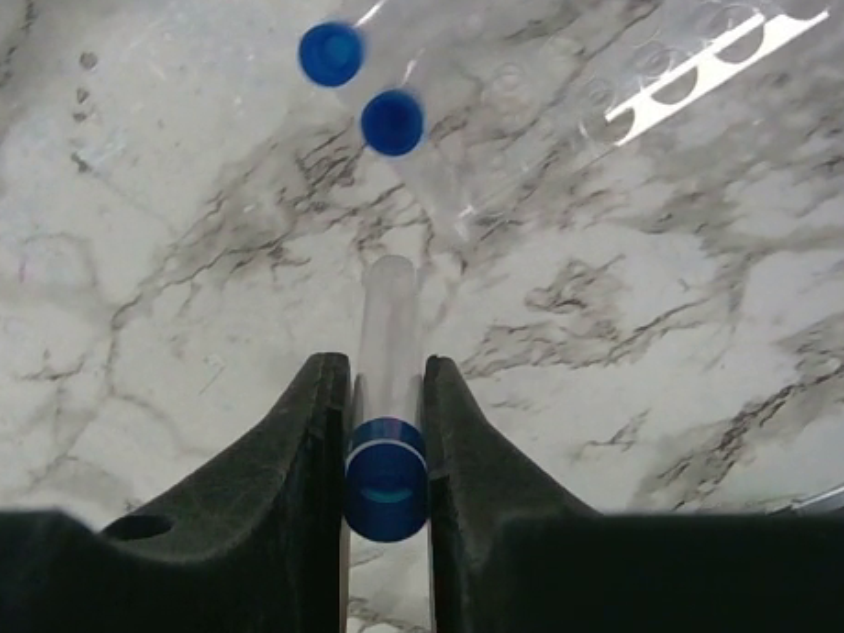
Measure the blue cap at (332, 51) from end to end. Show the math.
Physical size ≈ 1.3 cm
Edge pixels: (332, 22), (332, 87)
Size in the image = 87 - 22 = 65 px
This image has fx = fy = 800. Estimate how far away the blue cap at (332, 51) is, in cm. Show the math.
Distance from the camera = focal length × physical size / size in the image = 800 × 1.3 / 65 = 16.0 cm
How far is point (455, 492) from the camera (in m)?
0.083
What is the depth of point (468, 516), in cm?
7.5
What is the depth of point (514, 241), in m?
0.269
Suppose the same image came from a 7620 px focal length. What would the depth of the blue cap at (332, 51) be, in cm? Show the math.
Distance from the camera = focal length × physical size / size in the image = 7620 × 1.3 / 65 = 152.4 cm
